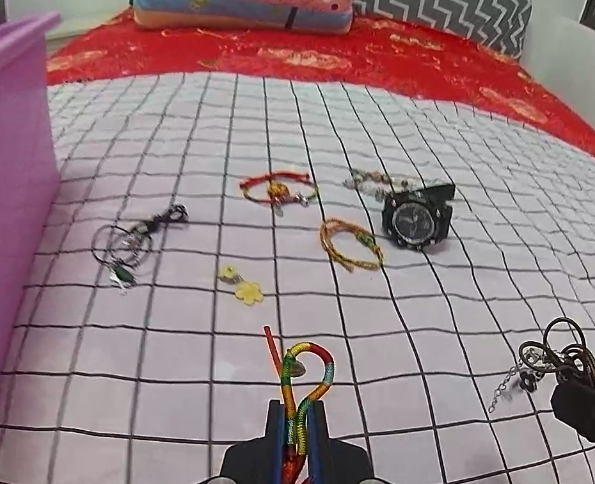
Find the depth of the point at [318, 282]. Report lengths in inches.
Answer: ~12.0 in
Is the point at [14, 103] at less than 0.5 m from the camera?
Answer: yes
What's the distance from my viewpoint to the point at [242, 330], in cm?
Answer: ~26.2 cm
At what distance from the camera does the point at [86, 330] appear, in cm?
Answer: ~23.8 cm
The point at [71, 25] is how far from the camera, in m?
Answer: ~1.424 m
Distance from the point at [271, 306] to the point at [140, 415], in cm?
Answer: ~12.1 cm
